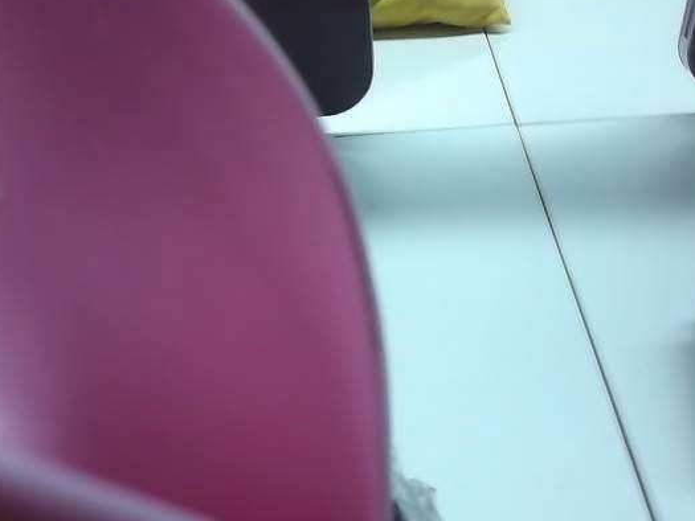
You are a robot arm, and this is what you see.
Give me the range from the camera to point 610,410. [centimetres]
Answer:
Close to 24.8cm.
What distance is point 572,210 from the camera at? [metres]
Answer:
Depth: 0.354m.
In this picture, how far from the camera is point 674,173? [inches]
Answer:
That's 14.7in.
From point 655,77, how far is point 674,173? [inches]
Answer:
Around 5.8in, point to point.
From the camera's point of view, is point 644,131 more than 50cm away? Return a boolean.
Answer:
false
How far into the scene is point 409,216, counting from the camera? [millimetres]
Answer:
Maybe 366mm.
